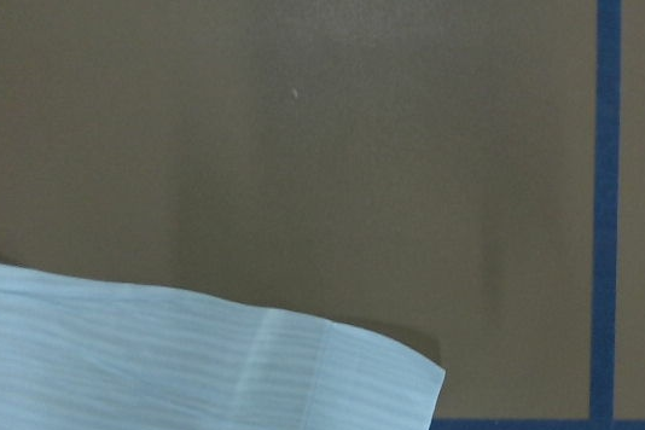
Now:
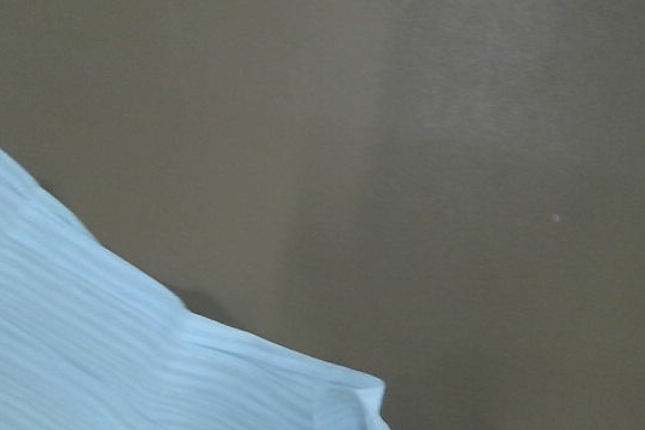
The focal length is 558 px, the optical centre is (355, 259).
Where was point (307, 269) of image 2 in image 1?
[73, 196]
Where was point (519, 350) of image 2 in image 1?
[289, 230]
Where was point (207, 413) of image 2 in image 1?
[4, 356]
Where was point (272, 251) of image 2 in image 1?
[34, 186]
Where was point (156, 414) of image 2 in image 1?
out of view
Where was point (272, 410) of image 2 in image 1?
[67, 338]
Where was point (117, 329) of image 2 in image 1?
out of view
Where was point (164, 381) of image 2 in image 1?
out of view
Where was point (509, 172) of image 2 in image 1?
[247, 63]
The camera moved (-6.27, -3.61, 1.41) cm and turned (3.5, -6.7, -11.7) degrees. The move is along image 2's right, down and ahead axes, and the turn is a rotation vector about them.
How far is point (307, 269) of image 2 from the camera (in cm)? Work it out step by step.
In image 1: (73, 196)
Lens distortion: small
With the camera's turn undone = (73, 196) rotated by (-3.5, 6.7, 11.7) degrees = (166, 186)
Shift in x = 166 - 307 = -141 px
Pixels from centre = 166 - 355 = -189 px
Depth = (focal length * move right - pixels from centre * move ahead) / shift = (558 * (-6.27) - (-189) * 1.41) / (-141) = (-3498.66 - (-266.49)) / (-141) = -3232.17 / (-141) = 22.9 cm
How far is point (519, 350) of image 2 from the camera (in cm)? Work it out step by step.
In image 1: (289, 230)
Lens distortion: small
With the camera's turn undone = (289, 230) rotated by (-3.5, 6.7, 11.7) degrees = (358, 258)
Shift in x = 358 - 519 = -161 px
Pixels from centre = 358 - 355 = 3 px
Depth = (focal length * move right - pixels from centre * move ahead) / shift = (558 * (-6.27) - 3 * 1.41) / (-161) = (-3498.66 - 4.23) / (-161) = -3502.89 / (-161) = 21.8 cm
